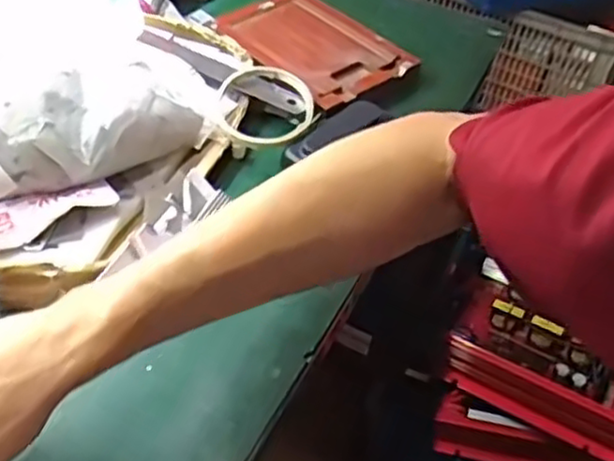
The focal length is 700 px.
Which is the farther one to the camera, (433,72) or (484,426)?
(484,426)

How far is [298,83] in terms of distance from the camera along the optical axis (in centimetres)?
59.5

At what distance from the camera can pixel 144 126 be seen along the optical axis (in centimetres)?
50.2

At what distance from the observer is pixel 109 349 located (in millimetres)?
316

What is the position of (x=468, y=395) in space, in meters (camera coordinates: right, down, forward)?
(0.180, 0.186, 0.836)

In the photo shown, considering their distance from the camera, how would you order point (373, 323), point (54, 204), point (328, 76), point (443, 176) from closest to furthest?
point (443, 176) → point (54, 204) → point (328, 76) → point (373, 323)

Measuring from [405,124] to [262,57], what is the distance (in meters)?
0.273

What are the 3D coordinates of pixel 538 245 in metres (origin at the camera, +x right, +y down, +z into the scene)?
(0.099, 0.006, 0.318)

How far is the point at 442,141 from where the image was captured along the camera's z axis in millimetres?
384

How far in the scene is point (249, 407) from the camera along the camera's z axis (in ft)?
1.386

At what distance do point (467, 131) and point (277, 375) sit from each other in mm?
185

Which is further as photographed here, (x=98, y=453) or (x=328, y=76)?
(x=328, y=76)

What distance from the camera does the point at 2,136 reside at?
45.2cm

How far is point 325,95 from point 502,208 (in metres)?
0.301

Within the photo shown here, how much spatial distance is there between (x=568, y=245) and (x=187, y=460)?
234mm

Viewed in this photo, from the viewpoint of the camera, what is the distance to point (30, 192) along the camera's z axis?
0.477 metres

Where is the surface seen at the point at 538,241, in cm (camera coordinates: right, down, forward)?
(9.9, 0.4, 31.7)

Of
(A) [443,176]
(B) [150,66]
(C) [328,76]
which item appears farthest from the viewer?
(C) [328,76]

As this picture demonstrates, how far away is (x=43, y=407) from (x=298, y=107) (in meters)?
0.354

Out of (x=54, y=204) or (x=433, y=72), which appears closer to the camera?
(x=54, y=204)

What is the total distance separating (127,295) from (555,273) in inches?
7.40

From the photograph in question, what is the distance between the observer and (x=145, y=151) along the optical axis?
51.3cm

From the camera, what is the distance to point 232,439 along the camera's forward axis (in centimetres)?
41.0
